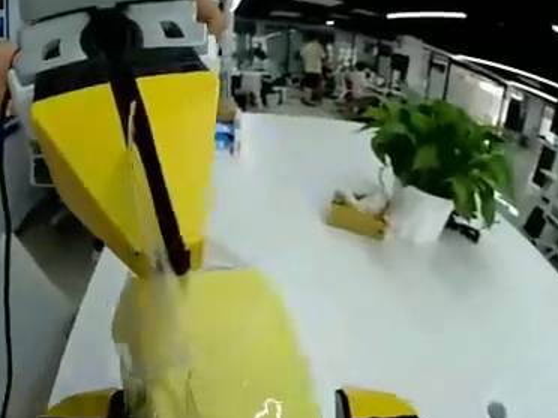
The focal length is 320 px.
which farther the potted plant or the surface at (x=47, y=220) = The surface at (x=47, y=220).
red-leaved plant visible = False.
